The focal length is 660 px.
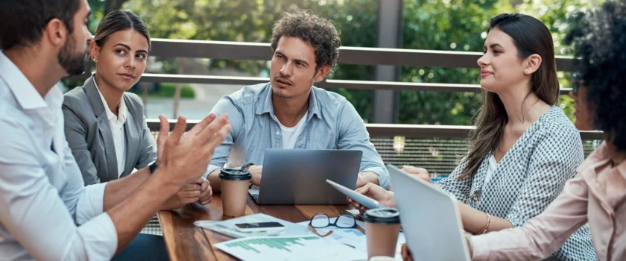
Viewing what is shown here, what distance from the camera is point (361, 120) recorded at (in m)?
2.57

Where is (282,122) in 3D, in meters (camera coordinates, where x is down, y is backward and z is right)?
(-0.03, -2.53, -0.12)

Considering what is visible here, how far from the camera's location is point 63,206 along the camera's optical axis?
4.30 feet

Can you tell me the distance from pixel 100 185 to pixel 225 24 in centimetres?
575

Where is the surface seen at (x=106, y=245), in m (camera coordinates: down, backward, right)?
(0.24, -1.35, -0.42)

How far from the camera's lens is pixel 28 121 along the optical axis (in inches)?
53.0

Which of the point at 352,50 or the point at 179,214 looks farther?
the point at 352,50

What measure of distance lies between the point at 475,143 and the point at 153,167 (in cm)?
112

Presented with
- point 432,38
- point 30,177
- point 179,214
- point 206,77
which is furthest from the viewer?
point 432,38

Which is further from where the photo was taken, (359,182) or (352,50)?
(352,50)

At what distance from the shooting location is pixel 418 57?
357cm

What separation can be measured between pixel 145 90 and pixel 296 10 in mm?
5360

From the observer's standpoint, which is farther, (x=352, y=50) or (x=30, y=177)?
(x=352, y=50)

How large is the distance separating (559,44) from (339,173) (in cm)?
389

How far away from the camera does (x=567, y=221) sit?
1.48 meters

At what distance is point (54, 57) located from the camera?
141 cm

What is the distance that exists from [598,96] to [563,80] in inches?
184

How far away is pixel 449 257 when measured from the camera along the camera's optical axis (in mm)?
1136

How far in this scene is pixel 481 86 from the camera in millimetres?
2174

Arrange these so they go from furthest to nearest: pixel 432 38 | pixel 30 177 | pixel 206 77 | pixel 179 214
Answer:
pixel 432 38 > pixel 206 77 > pixel 179 214 > pixel 30 177

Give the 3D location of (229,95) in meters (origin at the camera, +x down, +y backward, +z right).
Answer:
(-0.13, -2.47, -0.31)

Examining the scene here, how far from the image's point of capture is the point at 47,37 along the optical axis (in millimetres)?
1377

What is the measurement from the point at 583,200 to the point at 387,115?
8.43 feet
